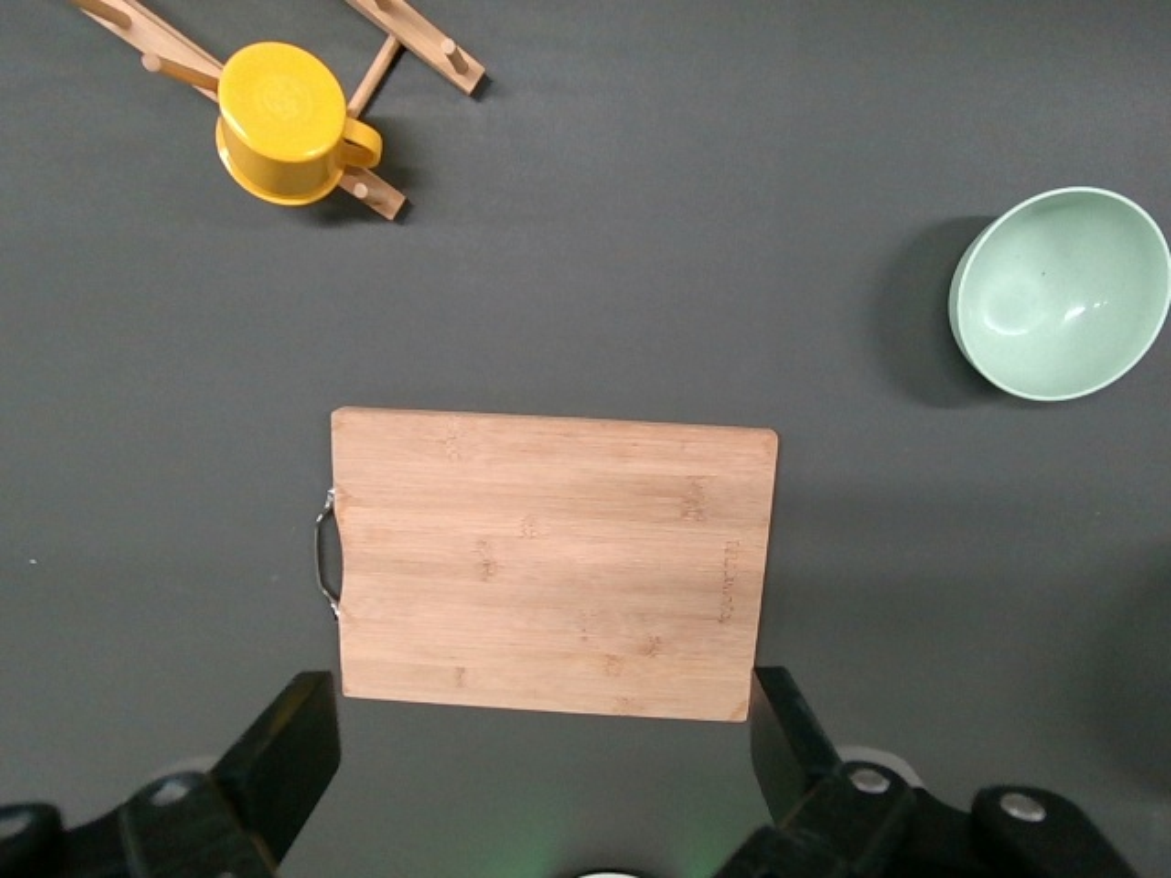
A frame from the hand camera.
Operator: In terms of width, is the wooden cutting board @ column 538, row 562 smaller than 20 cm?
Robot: No
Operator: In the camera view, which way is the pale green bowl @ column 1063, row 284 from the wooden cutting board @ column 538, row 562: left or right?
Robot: Right
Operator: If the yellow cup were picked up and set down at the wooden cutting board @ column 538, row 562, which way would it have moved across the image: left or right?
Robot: Right
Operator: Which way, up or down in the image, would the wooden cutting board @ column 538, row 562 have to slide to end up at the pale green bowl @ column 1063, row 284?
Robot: Up
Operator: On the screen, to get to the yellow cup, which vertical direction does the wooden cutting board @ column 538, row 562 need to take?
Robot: Up
